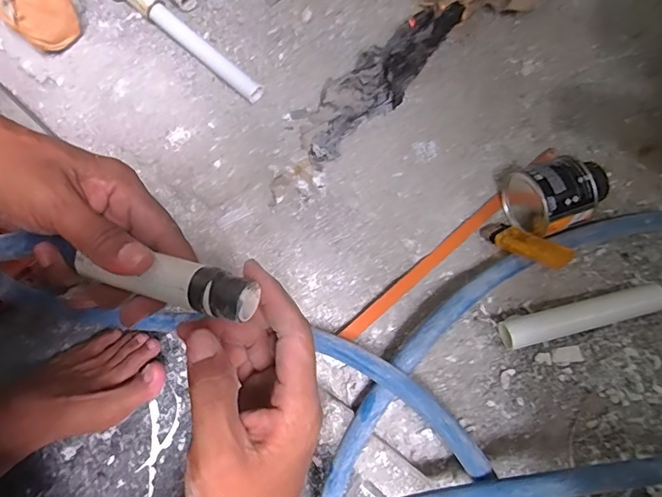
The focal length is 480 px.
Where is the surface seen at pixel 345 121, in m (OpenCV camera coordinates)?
(0.014, -0.128, 0.486)

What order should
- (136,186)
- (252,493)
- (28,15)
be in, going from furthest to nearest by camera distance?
(28,15), (136,186), (252,493)

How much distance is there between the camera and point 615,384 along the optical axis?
42.5 cm

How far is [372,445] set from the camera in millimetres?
534

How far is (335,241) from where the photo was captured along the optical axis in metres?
0.462

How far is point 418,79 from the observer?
0.518 meters

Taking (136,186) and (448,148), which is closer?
(136,186)

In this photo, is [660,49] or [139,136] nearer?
[139,136]

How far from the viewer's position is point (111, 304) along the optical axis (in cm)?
29.6

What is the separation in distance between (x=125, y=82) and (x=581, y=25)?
0.512 meters

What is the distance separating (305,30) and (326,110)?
0.104 m

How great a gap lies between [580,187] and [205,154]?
13.55 inches

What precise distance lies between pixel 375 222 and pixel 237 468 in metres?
0.276

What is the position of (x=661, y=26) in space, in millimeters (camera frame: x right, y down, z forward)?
(387, -260, 561)

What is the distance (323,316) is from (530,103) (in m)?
0.323

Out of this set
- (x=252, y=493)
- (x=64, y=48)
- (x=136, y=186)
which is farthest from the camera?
(x=64, y=48)

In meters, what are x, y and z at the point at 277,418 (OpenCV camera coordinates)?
(-0.028, 0.090, 0.253)

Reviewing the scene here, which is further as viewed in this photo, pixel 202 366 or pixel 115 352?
pixel 115 352

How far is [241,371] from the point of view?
1.047ft

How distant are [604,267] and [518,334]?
123 millimetres

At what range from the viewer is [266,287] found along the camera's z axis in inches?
10.45

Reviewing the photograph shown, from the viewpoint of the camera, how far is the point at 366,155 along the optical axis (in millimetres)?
482

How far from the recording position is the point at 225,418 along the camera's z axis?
24.1 cm
